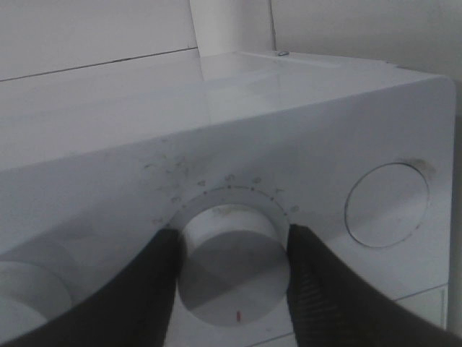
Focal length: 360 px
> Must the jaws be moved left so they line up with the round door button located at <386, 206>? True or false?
false
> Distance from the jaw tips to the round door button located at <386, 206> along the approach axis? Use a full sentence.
Only counting the approach direction, the round door button located at <386, 206> is forward of the fingertip plane by 2.3 cm.
